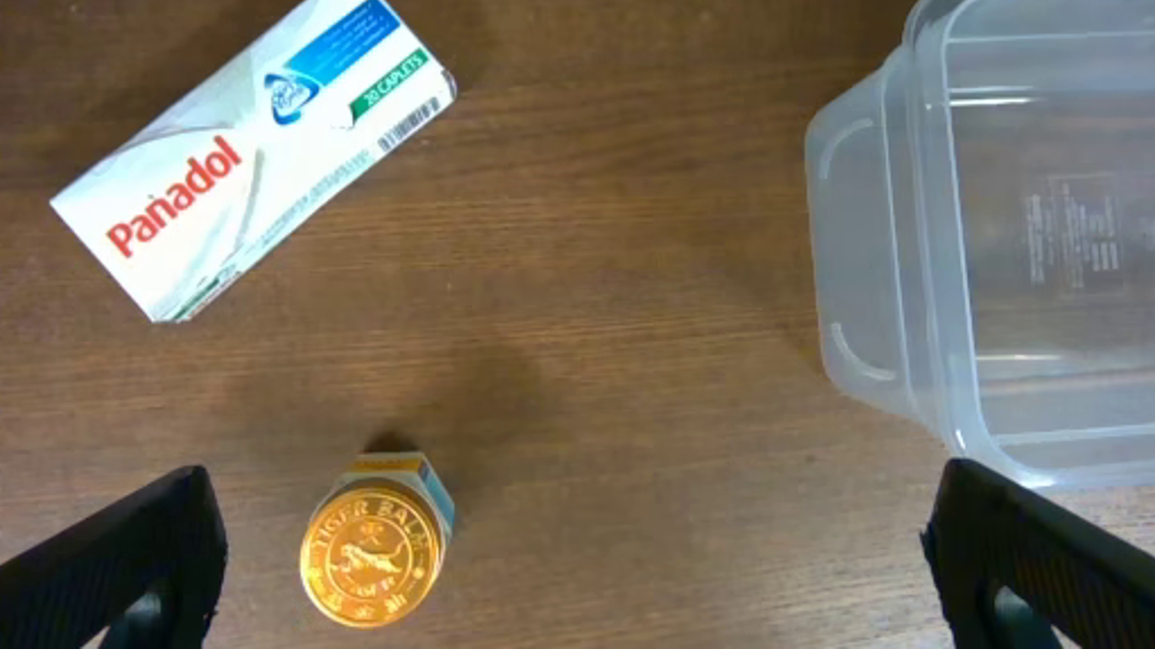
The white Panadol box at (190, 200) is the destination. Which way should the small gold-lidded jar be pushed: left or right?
Left
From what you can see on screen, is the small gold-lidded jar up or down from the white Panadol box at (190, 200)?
Down
